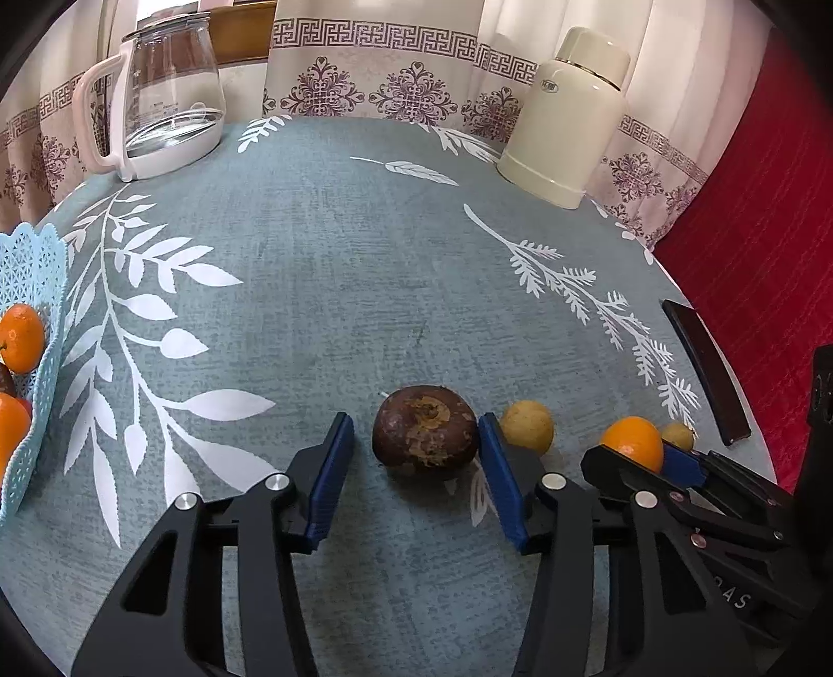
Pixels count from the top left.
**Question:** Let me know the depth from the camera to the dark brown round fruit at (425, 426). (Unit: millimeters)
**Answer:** 108 mm.

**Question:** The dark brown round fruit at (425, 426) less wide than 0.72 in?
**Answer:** No.

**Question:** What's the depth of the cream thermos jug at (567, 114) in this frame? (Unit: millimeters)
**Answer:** 264 mm.

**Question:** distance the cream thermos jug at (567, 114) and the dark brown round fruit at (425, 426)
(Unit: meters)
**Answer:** 0.368 m.

